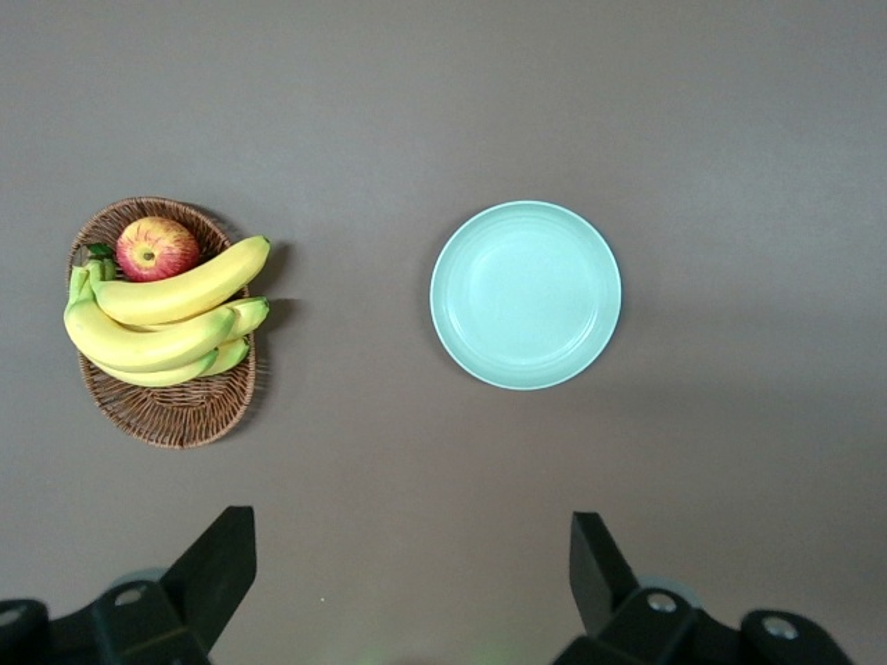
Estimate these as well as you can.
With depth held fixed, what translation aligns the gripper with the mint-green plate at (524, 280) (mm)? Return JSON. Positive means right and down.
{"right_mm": 92, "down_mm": -88}
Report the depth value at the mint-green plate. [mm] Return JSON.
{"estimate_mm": 578}
